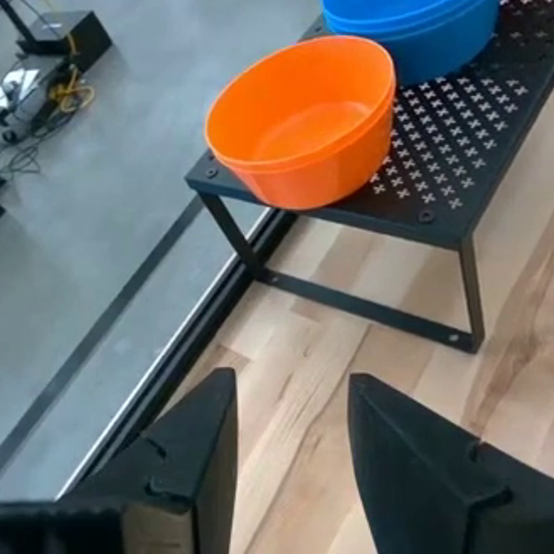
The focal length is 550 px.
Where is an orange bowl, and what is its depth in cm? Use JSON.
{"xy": [300, 115], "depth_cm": 38.1}
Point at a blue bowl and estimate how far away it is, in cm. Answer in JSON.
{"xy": [431, 49], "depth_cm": 34.3}
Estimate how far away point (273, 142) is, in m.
0.377
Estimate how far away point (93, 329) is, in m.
1.835
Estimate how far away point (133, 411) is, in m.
0.465
